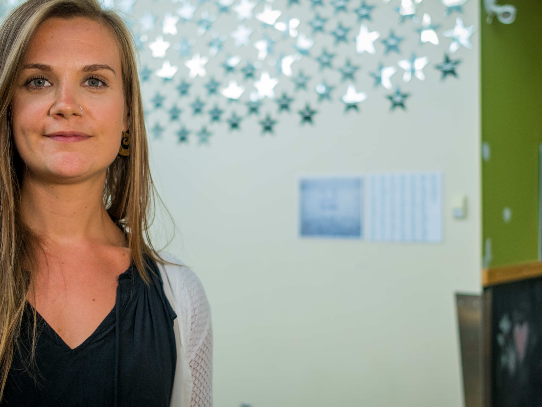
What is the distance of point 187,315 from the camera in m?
1.15

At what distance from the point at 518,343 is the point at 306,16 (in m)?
1.97

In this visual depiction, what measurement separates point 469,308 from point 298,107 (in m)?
1.26

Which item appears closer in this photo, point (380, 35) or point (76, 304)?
point (76, 304)

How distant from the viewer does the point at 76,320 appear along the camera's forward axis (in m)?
1.05

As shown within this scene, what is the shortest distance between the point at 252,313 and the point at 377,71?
4.58 feet

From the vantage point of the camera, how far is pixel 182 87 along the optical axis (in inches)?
136

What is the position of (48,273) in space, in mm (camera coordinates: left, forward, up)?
(391, 1070, -123)

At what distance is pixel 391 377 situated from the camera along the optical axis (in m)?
2.91

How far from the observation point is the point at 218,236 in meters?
3.42

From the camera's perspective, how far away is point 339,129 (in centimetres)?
307

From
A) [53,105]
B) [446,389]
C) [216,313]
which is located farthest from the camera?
[216,313]

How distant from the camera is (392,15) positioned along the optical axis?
114 inches

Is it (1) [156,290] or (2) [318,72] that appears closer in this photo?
(1) [156,290]

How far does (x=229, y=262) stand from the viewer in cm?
338

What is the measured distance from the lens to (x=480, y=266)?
277cm

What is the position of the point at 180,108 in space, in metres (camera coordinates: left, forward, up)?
(0.51, 3.48, 0.54)

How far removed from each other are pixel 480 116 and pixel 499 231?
22.7 inches

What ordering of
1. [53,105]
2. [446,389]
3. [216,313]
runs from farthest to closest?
[216,313] → [446,389] → [53,105]

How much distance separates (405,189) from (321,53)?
80 centimetres

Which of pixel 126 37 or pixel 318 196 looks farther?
pixel 318 196

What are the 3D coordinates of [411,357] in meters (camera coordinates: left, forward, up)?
(-0.64, 2.88, -0.70)

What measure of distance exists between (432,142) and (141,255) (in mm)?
1963
